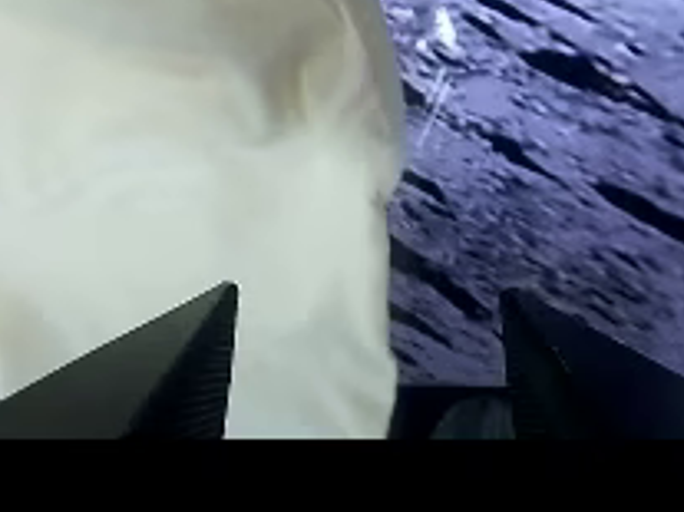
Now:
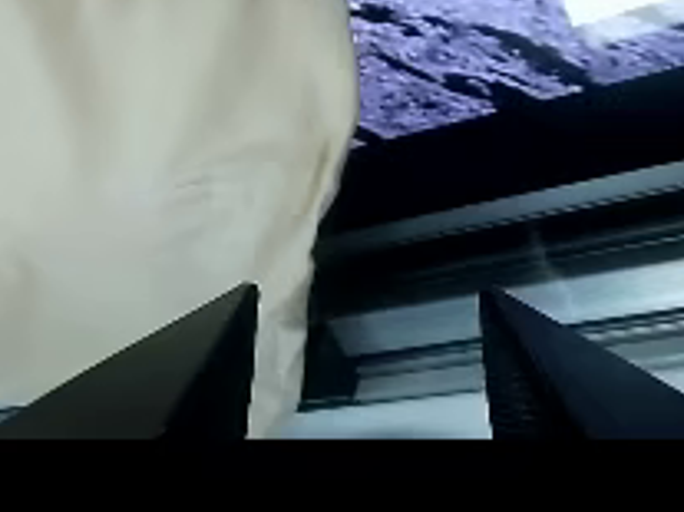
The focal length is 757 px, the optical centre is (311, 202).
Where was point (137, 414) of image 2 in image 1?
on the gripper
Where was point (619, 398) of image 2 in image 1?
on the gripper
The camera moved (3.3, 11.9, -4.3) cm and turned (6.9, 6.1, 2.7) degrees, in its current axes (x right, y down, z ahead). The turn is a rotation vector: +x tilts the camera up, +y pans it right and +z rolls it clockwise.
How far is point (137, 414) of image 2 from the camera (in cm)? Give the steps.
In image 1: it moves with the camera, so can't triangulate
Estimated depth ≈ 11.3 cm
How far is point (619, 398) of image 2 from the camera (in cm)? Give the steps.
In image 1: it moves with the camera, so can't triangulate
Estimated depth ≈ 11.7 cm
